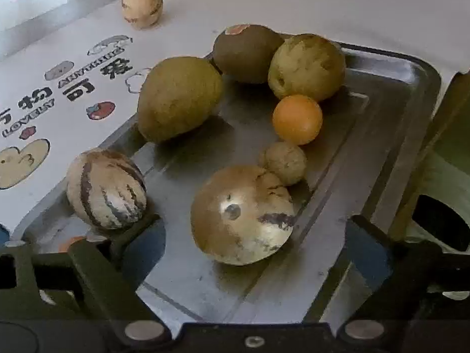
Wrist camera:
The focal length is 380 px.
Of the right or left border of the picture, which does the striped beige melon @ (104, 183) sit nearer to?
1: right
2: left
2
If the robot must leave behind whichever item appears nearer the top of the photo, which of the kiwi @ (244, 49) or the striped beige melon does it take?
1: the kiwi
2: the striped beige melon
2
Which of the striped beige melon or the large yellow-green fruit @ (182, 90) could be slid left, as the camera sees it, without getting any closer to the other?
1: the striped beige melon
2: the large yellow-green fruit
1
